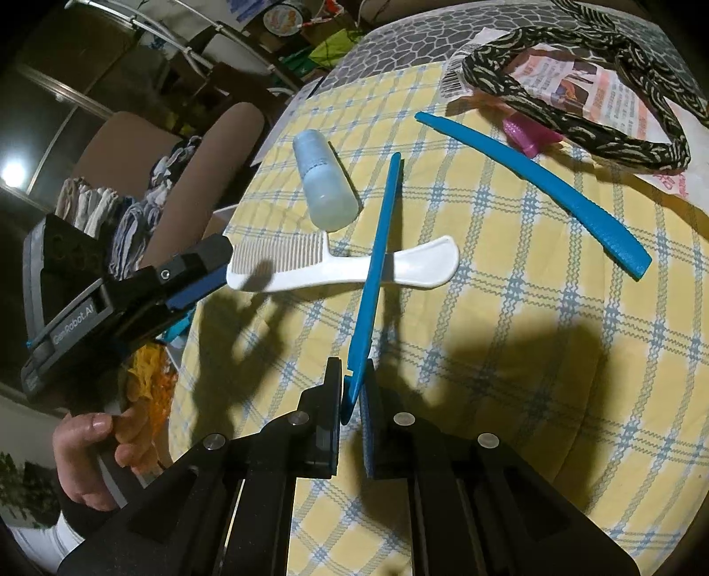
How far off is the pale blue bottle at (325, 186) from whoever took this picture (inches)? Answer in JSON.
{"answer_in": 7.0}
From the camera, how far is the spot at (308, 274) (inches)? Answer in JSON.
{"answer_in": 6.2}
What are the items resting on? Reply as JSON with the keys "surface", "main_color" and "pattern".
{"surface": "cloth", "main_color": "yellow", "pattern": "checked with blue and white lines"}
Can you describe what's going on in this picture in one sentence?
A black gripper holds a thin blue stick-like object above a cloth-covered surface with a white comb, a pale bottle and another blue object on it, while a hand grips a second black device at the left.
